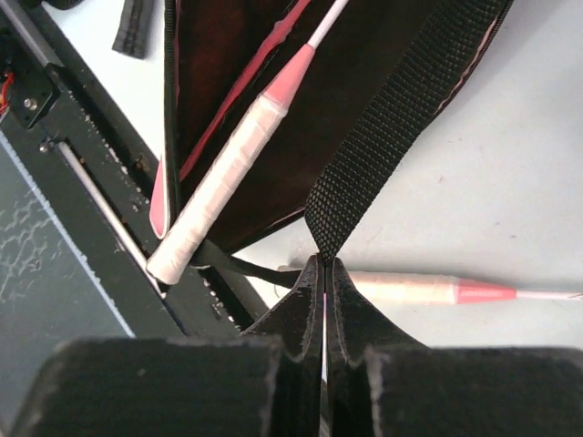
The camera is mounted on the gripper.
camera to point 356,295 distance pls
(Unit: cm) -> 10.1
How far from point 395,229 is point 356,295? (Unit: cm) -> 25.9
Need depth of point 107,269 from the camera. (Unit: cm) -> 48.3
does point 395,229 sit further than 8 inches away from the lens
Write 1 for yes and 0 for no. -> 1
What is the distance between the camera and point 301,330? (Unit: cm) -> 8.0
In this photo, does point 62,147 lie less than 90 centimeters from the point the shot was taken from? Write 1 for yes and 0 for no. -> 1
